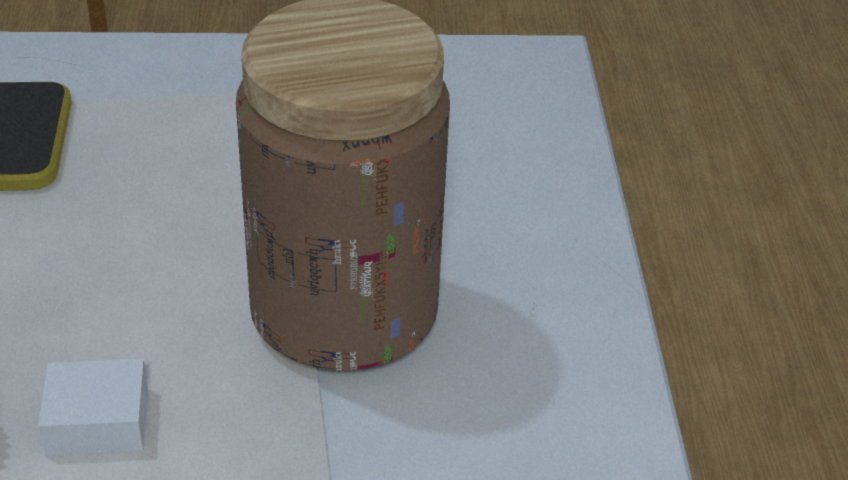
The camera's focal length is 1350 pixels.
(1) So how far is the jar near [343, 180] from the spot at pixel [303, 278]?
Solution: about 4.6 cm
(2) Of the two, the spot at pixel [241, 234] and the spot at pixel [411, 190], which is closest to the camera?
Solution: the spot at pixel [411, 190]
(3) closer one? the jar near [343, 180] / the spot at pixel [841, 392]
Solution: the jar near [343, 180]
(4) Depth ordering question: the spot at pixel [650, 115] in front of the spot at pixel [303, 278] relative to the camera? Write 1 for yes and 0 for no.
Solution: 0
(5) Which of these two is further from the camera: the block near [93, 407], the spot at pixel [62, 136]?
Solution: the spot at pixel [62, 136]
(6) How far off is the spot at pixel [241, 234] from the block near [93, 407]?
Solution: about 11.3 cm
